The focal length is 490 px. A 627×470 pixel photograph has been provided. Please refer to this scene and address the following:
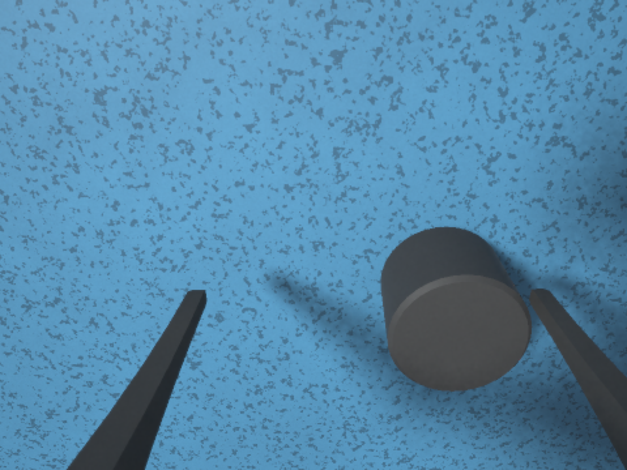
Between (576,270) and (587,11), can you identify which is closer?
(587,11)

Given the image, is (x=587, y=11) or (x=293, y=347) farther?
(x=293, y=347)

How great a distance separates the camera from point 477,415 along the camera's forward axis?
194 millimetres

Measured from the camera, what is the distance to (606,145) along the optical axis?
144 millimetres

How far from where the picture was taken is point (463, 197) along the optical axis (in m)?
0.154

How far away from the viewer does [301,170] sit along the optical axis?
0.504 ft

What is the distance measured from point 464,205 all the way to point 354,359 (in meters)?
0.072

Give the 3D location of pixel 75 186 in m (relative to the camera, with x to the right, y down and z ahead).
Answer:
(-0.075, -0.015, 0.160)

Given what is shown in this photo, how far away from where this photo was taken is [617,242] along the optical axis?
158mm

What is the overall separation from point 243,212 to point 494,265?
79 mm

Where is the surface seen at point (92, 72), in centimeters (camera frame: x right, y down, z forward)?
(-6.3, -4.6, 14.5)

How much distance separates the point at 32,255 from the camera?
0.172 meters

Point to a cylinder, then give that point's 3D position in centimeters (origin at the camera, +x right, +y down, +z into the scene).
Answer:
[452,311], at (3.8, 2.1, 13.3)

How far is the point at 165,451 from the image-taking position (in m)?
0.211

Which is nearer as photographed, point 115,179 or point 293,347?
point 115,179

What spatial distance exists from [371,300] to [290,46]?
88 millimetres

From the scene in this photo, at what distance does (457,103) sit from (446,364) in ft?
0.250

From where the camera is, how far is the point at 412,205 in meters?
0.156
